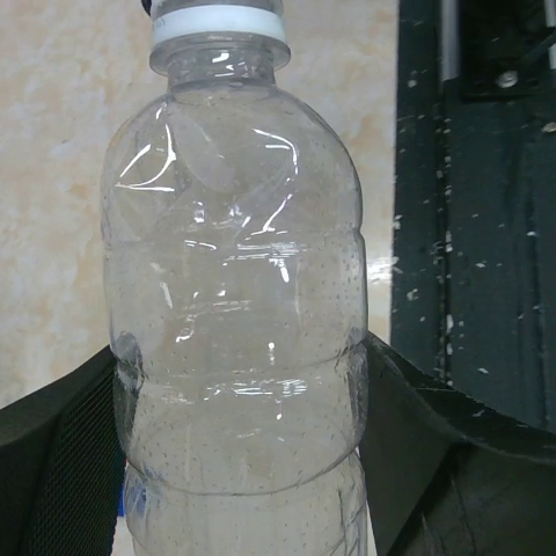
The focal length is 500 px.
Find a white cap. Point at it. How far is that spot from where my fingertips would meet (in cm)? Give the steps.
Where the fingertips would meet: pixel (246, 343), depth ≈ 14.9 cm
White cap: pixel (185, 22), depth ≈ 10.4 cm
Ahead = object depth - fingertip depth = 10.4 - 14.9 = -4.5 cm
Right of the fingertips ≈ -1.3 cm
Down from the fingertips ≈ -7.3 cm
Total distance = √(ahead² + right² + down²) = √((-4.5)² + (-1.3)² + (-7.3)²) = 8.7 cm
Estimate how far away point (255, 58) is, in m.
0.107
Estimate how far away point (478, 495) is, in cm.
7.0
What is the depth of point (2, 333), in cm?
42.7
